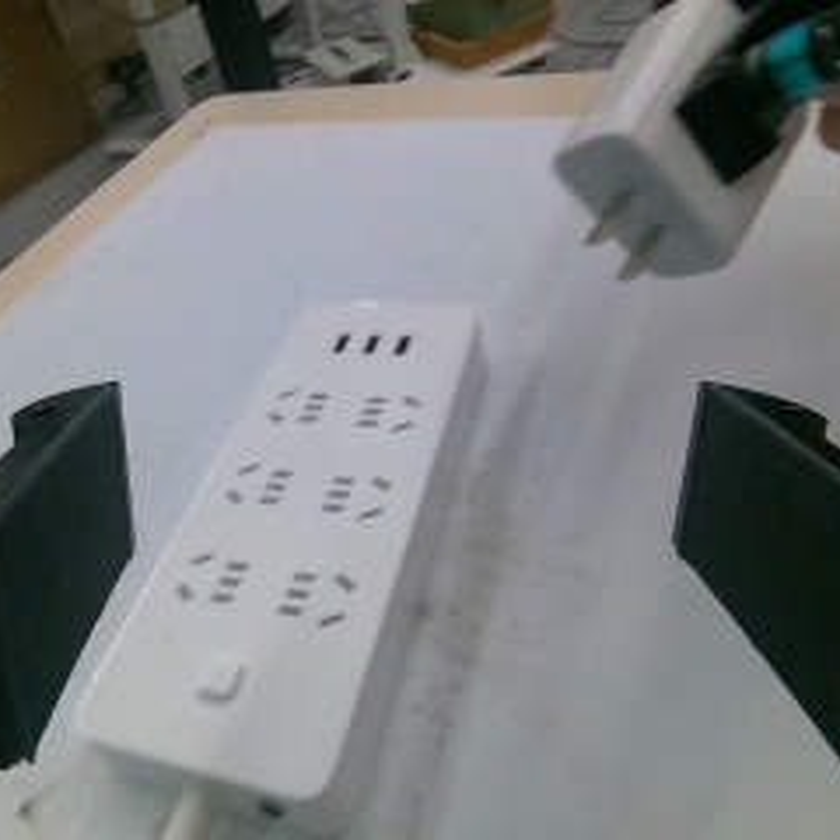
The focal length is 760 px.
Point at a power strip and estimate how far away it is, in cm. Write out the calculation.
Location: (295, 561)
Endpoints: (187, 516), (422, 586)
Apparent span = √((422 − 187)² + (586 − 516)²) = 245 px
True span ≈ 8.9 cm
Distance from the camera = focal length × true span ÷ apparent span = 760 × 8.9 ÷ 245 = 27.6 cm
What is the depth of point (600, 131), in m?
0.178
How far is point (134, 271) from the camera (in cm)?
50.0
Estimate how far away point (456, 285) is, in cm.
40.3
